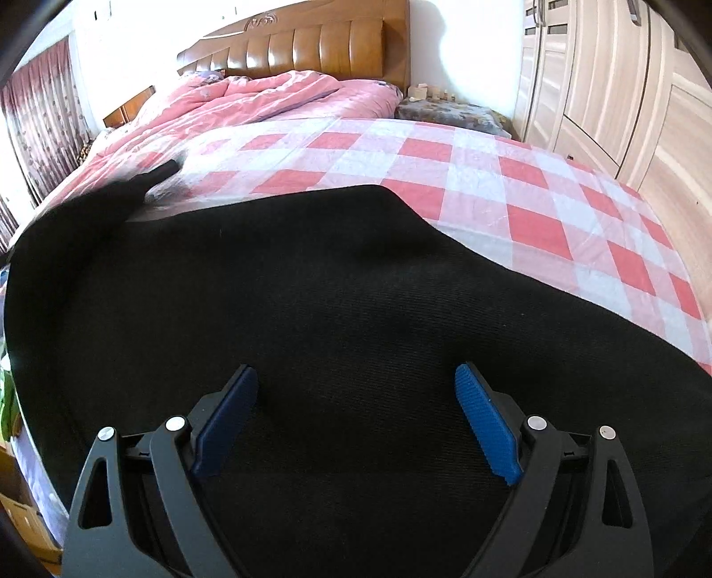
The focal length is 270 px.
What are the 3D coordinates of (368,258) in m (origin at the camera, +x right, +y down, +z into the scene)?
(0.005, -0.019, 0.143)

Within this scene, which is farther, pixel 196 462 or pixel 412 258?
pixel 412 258

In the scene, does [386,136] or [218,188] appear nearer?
[218,188]

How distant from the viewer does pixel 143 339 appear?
126mm

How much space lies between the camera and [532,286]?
0.124 m

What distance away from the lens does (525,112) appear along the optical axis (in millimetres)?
881

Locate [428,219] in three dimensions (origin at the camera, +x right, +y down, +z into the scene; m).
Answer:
(0.051, -0.055, 0.194)

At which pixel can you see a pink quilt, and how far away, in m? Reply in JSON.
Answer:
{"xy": [266, 98], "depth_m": 0.796}

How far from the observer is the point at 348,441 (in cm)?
9.6

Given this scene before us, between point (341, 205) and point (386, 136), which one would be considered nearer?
point (341, 205)

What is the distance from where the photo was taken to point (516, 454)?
56 millimetres

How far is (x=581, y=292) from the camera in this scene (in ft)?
0.479

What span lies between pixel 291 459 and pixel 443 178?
9.70 inches

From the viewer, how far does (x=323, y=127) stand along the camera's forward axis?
1.082ft

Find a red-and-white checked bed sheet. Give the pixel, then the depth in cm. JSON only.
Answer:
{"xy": [525, 190], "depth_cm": 21.9}

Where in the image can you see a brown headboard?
(311,40)

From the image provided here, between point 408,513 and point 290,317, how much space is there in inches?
3.98

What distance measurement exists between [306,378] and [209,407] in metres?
0.046

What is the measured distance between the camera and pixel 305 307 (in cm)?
13.0

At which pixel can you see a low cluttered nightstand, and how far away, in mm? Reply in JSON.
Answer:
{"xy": [450, 111], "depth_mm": 1038}

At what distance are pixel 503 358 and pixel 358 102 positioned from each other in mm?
1053
